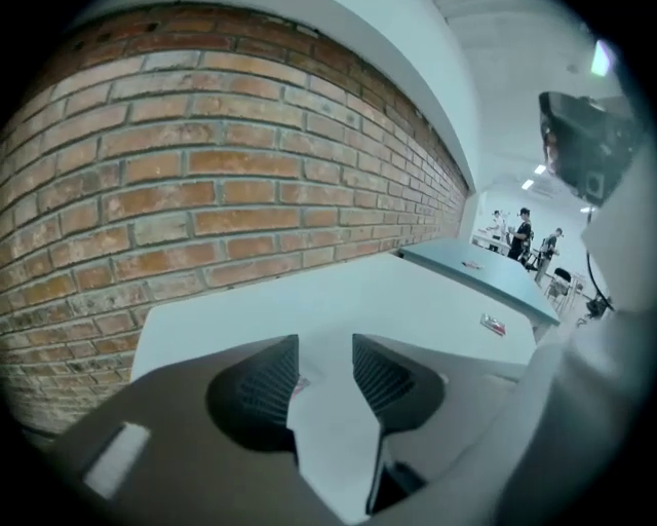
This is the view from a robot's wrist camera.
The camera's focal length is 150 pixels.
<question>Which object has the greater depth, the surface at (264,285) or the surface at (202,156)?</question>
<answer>I'd go with the surface at (264,285).</answer>
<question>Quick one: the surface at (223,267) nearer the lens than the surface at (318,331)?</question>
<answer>nope</answer>
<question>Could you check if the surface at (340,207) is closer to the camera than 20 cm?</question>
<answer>nope</answer>
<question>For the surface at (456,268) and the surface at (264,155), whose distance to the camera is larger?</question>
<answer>The surface at (456,268), by depth.</answer>
